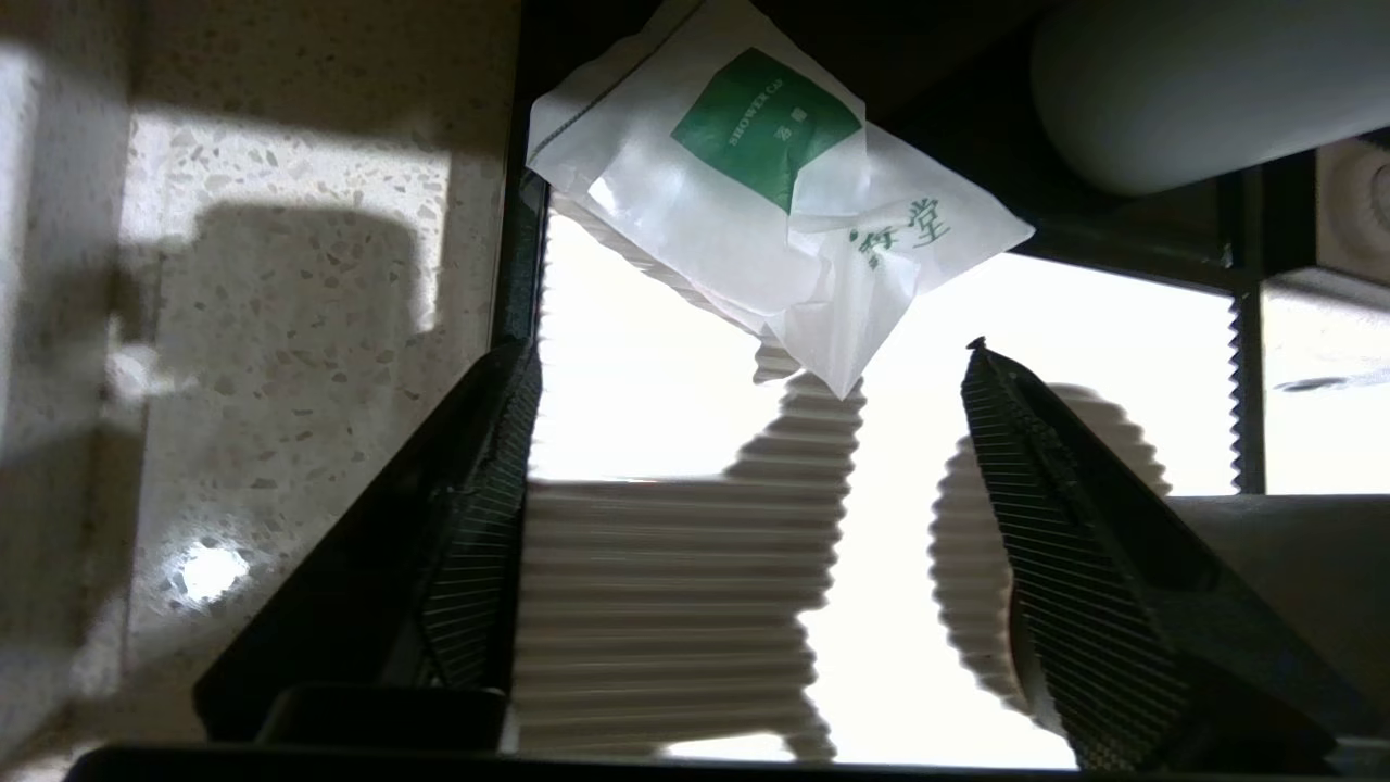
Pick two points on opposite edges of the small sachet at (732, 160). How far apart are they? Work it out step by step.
Physical size ≈ 8.8 cm
Endpoints: (602, 56), (910, 301)
Apparent size = √((910 - 602)² + (301 - 56)²) = 394 px
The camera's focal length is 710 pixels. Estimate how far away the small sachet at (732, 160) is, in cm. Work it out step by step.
Depth = focal length · physical size / apparent size = 710 · 8.8 / 394 = 15.9 cm
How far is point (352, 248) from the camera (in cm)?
20.9
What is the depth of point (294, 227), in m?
0.21
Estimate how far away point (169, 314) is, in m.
0.19
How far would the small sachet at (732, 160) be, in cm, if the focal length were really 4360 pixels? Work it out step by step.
Depth = focal length · physical size / apparent size = 4360 · 8.8 / 394 = 97.4 cm
